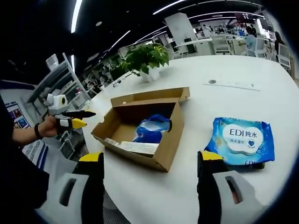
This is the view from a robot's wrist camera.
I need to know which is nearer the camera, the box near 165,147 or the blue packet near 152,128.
the box

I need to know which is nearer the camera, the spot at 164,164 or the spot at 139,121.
the spot at 164,164

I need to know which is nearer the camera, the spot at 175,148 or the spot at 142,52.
the spot at 175,148

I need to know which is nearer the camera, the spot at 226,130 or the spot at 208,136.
the spot at 226,130

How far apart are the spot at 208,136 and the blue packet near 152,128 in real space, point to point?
6.1 in

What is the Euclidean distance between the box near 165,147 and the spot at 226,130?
5.6 in

